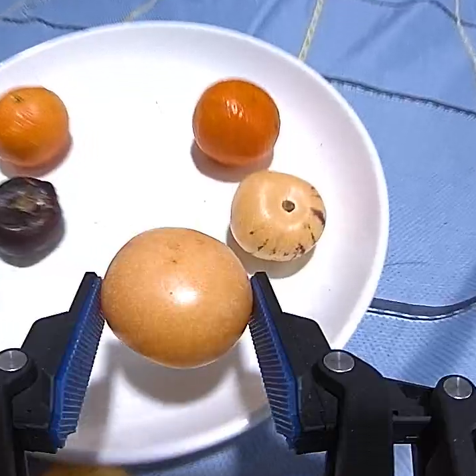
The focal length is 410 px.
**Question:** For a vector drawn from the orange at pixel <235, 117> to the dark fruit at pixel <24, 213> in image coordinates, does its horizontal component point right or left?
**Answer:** Left

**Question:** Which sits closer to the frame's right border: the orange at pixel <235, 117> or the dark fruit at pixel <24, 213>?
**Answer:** The orange

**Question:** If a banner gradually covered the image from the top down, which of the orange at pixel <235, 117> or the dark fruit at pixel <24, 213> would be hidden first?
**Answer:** The orange

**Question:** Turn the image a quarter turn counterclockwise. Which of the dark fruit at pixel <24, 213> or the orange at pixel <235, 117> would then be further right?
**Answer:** The dark fruit

